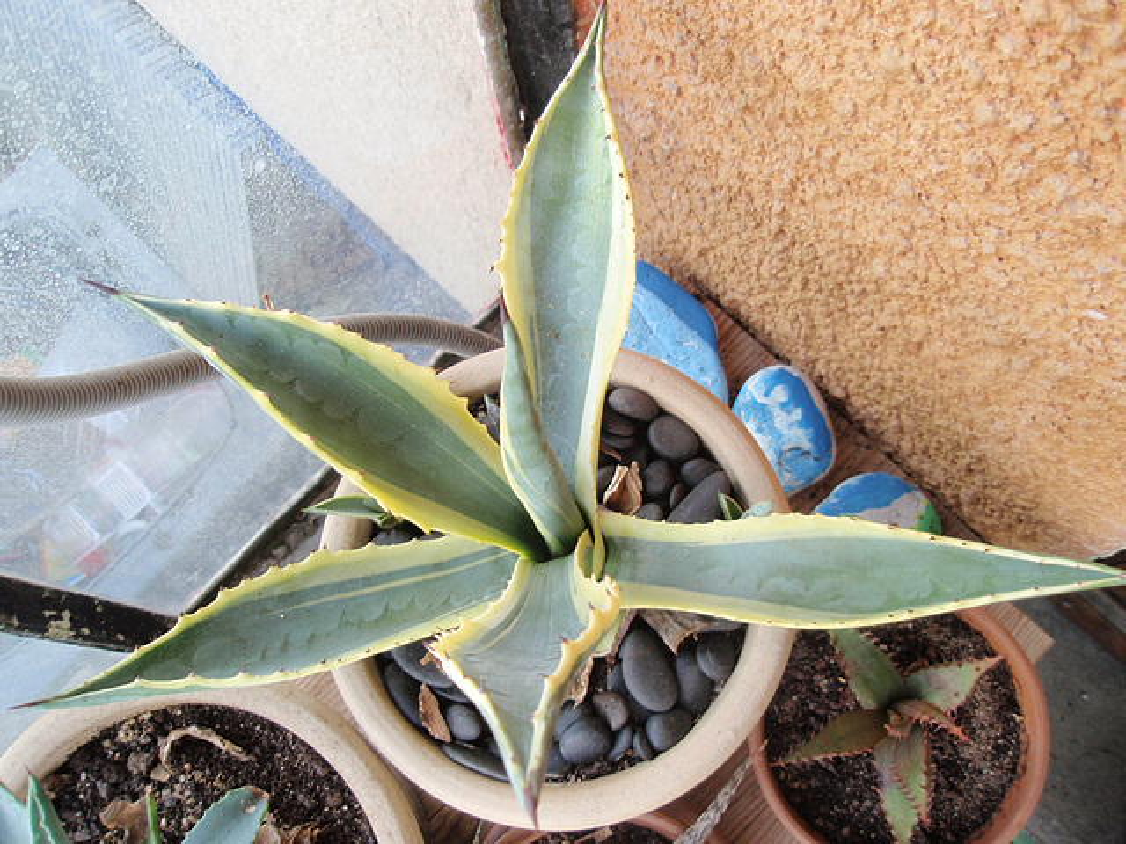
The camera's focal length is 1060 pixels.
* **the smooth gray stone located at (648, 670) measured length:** 2.1 in
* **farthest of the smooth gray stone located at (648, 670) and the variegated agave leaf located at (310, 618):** The smooth gray stone
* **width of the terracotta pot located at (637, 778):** 10.9 in
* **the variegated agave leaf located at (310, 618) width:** 2.2 in
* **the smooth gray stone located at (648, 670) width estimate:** 1.2 in
